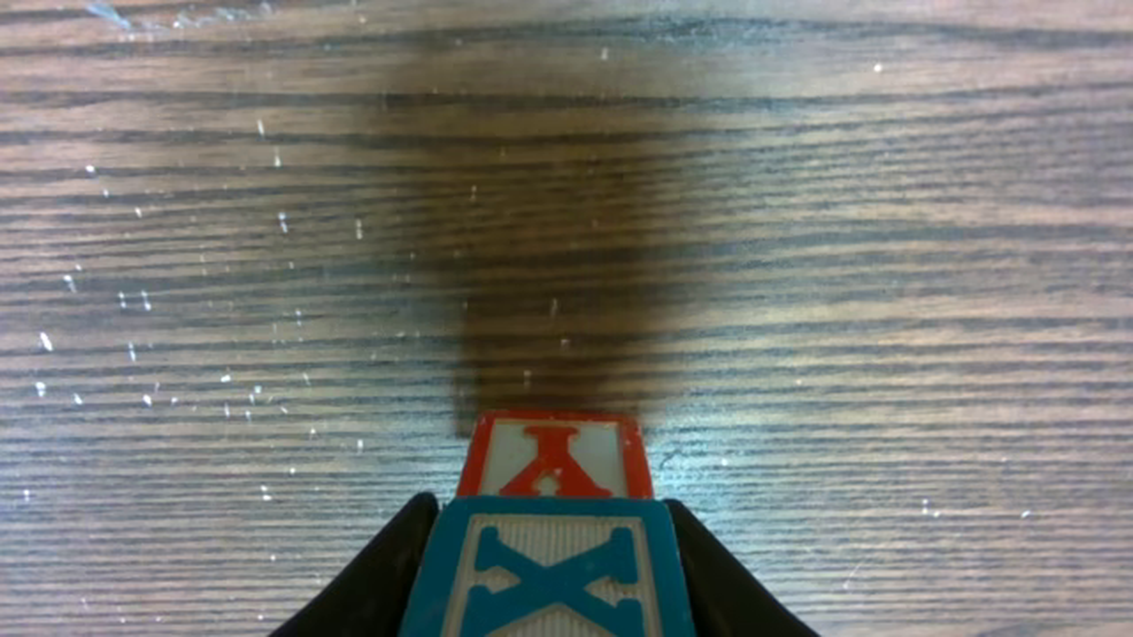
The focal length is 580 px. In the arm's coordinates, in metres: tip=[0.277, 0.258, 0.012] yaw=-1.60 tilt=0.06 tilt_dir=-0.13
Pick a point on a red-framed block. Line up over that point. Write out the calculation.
Red-framed block: at (563, 453)
Spot straight below the gripper: (560, 458)
Gap right in the picture ~ 0.000 m
Gap up in the picture ~ 0.012 m
Picture right, in the arm's axes = (cos(yaw), sin(yaw)) = (cos(-1.60), sin(-1.60)) = (-0.029, -1.000)
Picture up, in the arm's axes = (-sin(yaw), cos(yaw)) = (1.000, -0.029)
Move = gap right * picture right + gap up * picture up = 0.000 * (-0.029, -1.000) + 0.012 * (1.000, -0.029) = (0.012, 0.000) m
Goal = tip + move = (0.277, 0.258) + (0.012, 0.000) = (0.289, 0.258) m
Length of the move = sqrt(0.012**2 + 0.000**2) = 0.012 m
Lined up already (within 0.02 m)? 0.012 < 0.02, so yes
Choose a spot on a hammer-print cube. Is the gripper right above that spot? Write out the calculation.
Hammer-print cube: at (540, 565)
Spot straight below the gripper: (560, 458)
Gap right in the picture ~ -0.002 m
Gap up in the picture ~ 0.016 m (as if seen from straight overhead; perspective puts the point's pixel below the landing spot)
Picture right, in the arm's axes = (cos(yaw), sin(yaw)) = (cos(-1.60), sin(-1.60)) = (-0.029, -1.000)
Picture up, in the arm's axes = (-sin(yaw), cos(yaw)) = (1.000, -0.029)
Move = gap right * picture right + gap up * picture up = -0.002 * (-0.029, -1.000) + 0.016 * (1.000, -0.029) = (0.016, 0.002) m
Goal = tip + move = (0.277, 0.258) + (0.016, 0.002) = (0.293, 0.260) m
Length of the move = sqrt(0.016**2 + 0.002**2) = 0.016 m
Lined up (within 0.02 m)? 0.016 < 0.02, so yes
